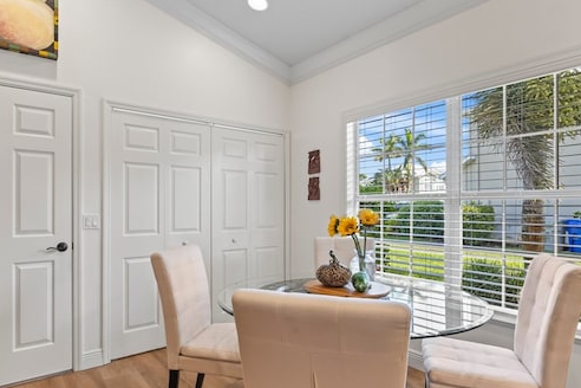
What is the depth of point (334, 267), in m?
2.035
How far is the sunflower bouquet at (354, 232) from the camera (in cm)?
199.4
